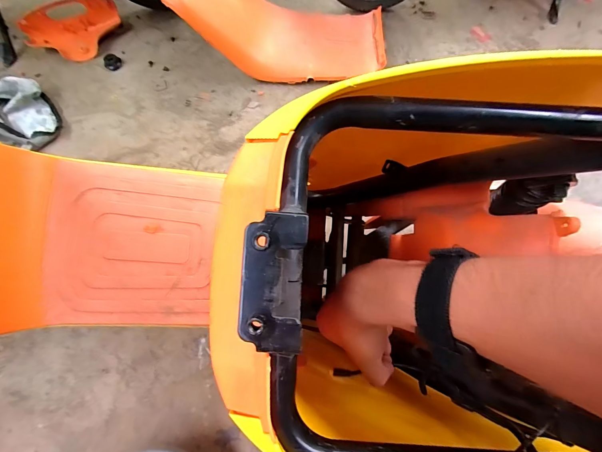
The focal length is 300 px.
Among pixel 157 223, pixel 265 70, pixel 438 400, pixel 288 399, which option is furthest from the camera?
pixel 265 70

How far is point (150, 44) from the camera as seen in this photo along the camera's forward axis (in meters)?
1.039

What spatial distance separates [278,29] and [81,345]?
1.013 meters

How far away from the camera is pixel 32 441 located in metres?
0.607

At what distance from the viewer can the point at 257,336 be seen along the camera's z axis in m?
0.157

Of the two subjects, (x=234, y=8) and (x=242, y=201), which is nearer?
(x=242, y=201)

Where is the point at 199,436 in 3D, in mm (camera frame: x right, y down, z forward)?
(-200, 415, 594)

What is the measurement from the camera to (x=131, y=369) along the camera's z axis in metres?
0.659

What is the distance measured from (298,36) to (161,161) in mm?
584

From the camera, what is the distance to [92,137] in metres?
0.895

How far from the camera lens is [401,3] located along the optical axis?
109.3 centimetres

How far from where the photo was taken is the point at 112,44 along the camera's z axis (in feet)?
3.378

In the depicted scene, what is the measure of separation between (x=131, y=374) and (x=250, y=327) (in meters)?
0.663

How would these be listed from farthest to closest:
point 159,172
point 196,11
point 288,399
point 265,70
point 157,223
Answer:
point 265,70, point 196,11, point 159,172, point 157,223, point 288,399

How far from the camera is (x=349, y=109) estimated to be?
0.588ft

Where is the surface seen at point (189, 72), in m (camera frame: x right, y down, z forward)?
(-0.364, -0.501, 0.985)

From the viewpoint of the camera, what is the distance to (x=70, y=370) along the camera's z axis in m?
0.650

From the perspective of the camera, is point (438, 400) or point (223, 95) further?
point (223, 95)

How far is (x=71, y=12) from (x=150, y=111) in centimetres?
44.9

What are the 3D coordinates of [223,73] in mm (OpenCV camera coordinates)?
(-251, -494, 979)

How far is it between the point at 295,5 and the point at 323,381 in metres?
1.219

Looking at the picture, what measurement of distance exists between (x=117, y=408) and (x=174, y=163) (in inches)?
23.74
